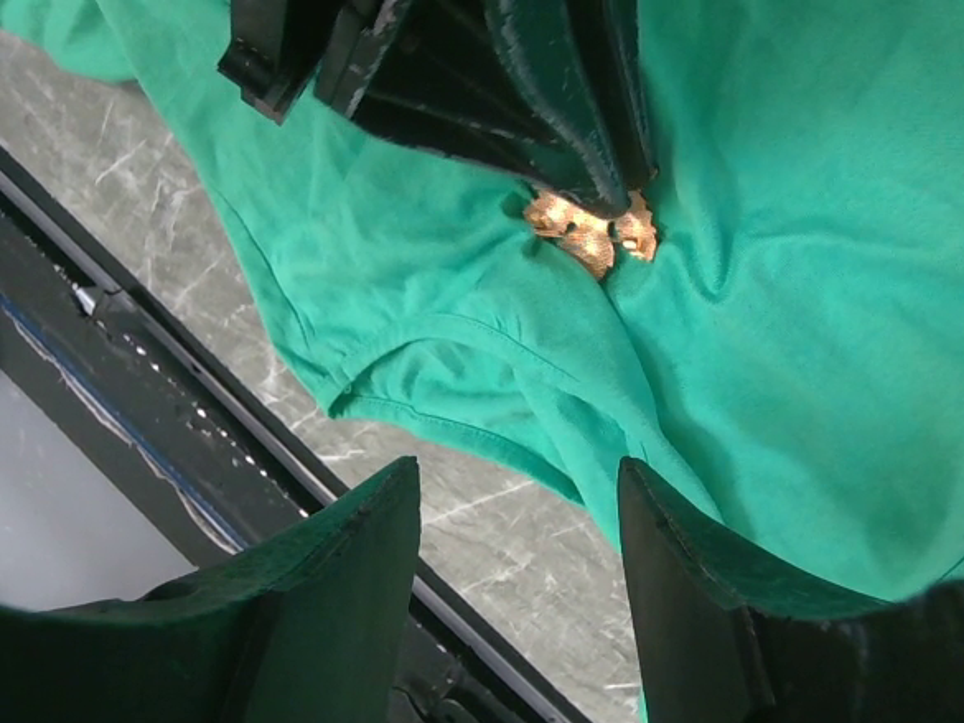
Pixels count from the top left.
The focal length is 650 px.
which way should the gripper go, right or left, to give the tiny orange-gold star-shaped brooch more room?
Left.
What vertical direction in the picture is the tiny orange-gold star-shaped brooch from the fabric at pixel 826,361, up or down?
Up.
Which direction, right or left, takes the gripper farther from the fabric at pixel 826,361?
Left.
